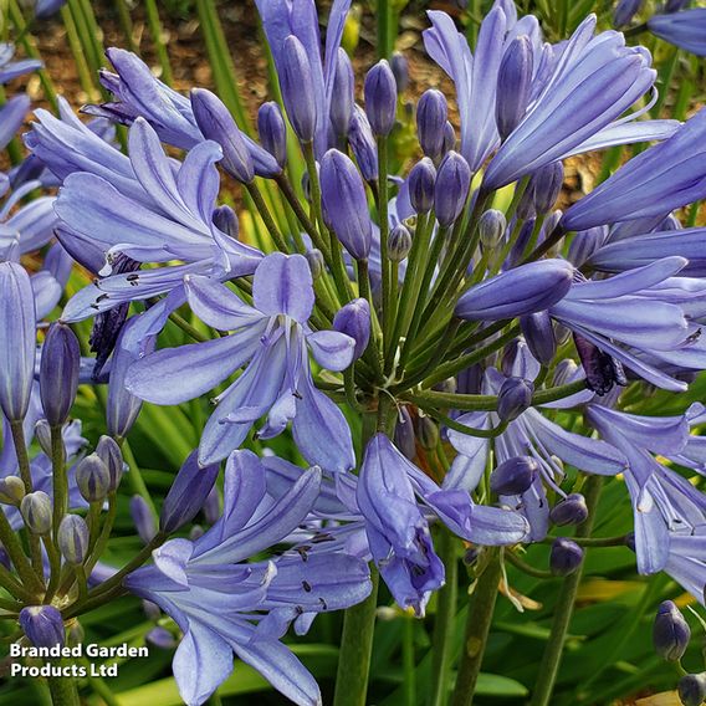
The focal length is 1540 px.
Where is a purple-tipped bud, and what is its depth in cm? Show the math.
Position in the image: (517, 291)
Edge pixels: (455, 312), (572, 272)
Size in the image = √((572 − 455)² + (312 − 272)²) = 124 px
Real size ≈ 3.2 cm
Distance from the camera = focal length × real size / size in the image = 1540 × 3.2 / 124 = 39.7 cm
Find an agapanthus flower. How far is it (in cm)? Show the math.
Position in the image: (266, 367)
Edge pixels: (187, 295), (353, 456)
Size in the image = √((353 − 187)² + (456 − 295)²) = 231 px
Real size ≈ 6.0 cm
Distance from the camera = focal length × real size / size in the image = 1540 × 6.0 / 231 = 40.0 cm
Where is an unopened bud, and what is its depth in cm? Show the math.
Position in the image: (670, 632)
Edge pixels: (668, 600), (673, 660)
Size in the image = √((673 − 668)² + (660 − 600)²) = 60 px
Real size ≈ 2.0 cm
Distance from the camera = focal length × real size / size in the image = 1540 × 2.0 / 60 = 51.3 cm
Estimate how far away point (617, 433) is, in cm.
45.4
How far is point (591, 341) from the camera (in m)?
0.410
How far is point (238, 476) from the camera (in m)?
0.403
